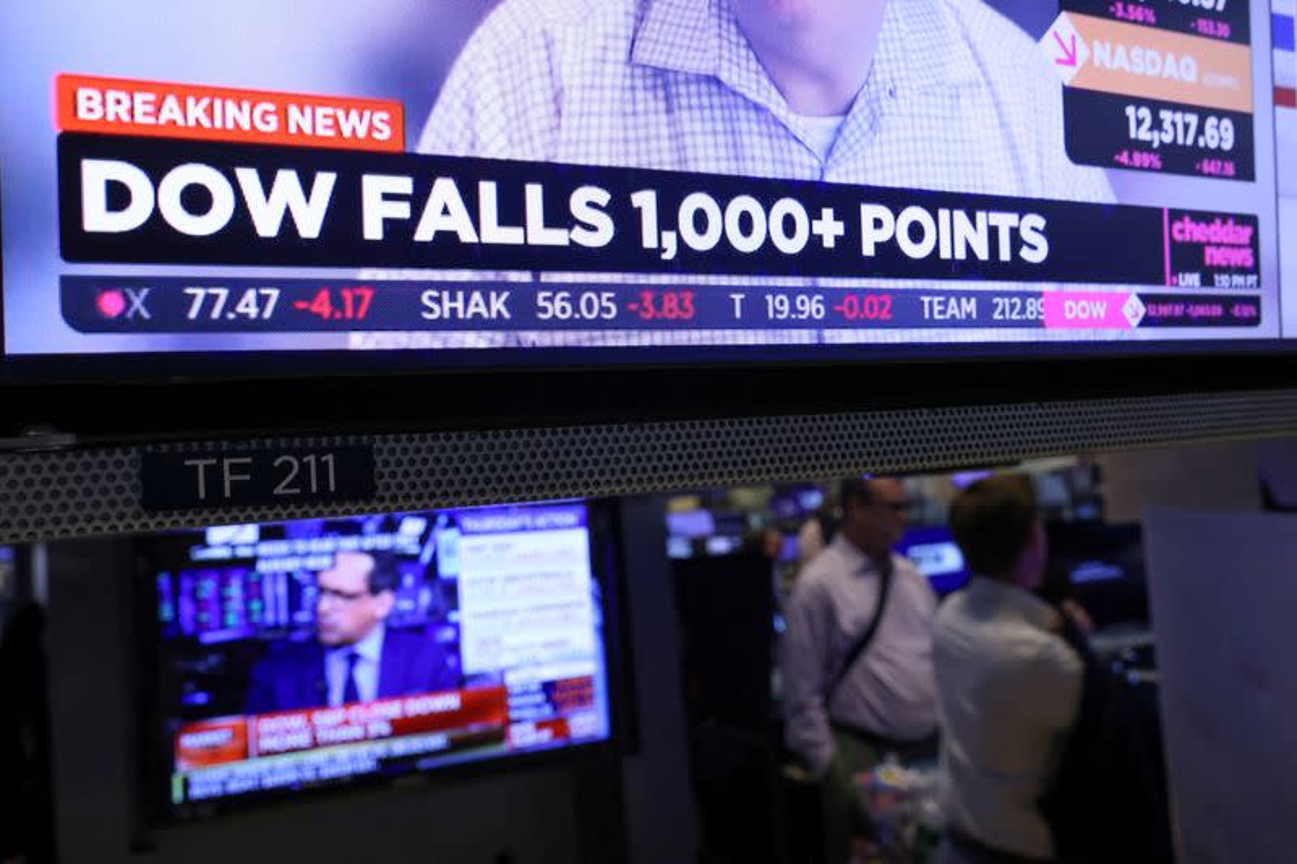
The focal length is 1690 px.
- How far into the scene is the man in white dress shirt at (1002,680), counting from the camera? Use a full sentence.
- The scene depth at the man in white dress shirt at (1002,680) is 12.7 ft.
